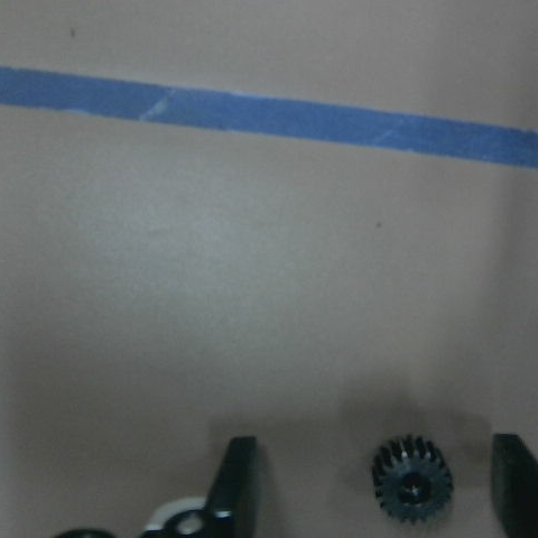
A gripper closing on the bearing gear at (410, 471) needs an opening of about 2 cm.
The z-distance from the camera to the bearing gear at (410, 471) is 14 cm.
